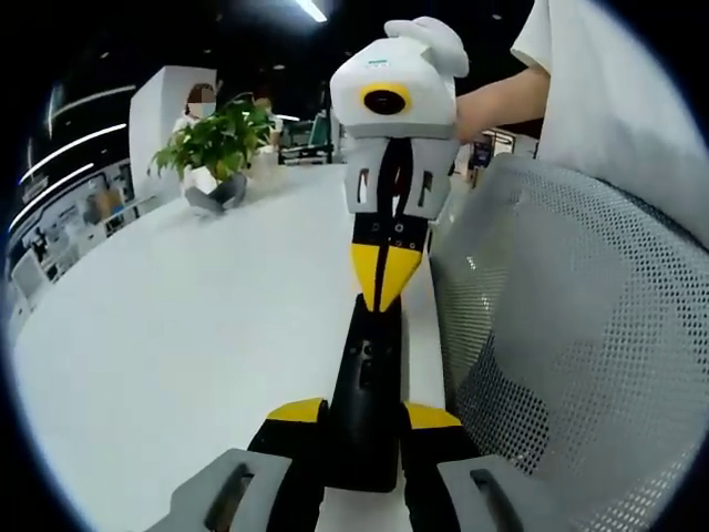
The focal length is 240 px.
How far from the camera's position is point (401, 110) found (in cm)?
11.1

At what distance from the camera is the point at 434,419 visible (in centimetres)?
8.3

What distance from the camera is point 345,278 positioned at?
0.797 ft

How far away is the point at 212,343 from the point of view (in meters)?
0.160

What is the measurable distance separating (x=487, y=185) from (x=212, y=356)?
12.48 inches

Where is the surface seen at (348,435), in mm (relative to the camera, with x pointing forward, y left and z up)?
(96, 9, -73)

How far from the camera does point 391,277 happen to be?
16.2 centimetres

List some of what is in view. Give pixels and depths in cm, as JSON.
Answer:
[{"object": "black remote control", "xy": [369, 399], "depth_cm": 11.3}]

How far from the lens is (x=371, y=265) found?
0.542 feet

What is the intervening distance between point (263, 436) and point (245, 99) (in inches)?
31.23

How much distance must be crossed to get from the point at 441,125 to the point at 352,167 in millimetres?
72

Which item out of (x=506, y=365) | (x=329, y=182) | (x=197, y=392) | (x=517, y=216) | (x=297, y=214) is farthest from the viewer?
(x=329, y=182)

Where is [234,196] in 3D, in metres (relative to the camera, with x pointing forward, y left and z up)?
(0.495, 0.333, 0.221)

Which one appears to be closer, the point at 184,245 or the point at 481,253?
the point at 481,253

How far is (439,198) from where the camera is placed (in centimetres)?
14.7

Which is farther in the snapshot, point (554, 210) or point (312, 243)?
point (312, 243)

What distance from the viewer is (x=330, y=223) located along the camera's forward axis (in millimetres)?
381

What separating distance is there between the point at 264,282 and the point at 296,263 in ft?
0.158
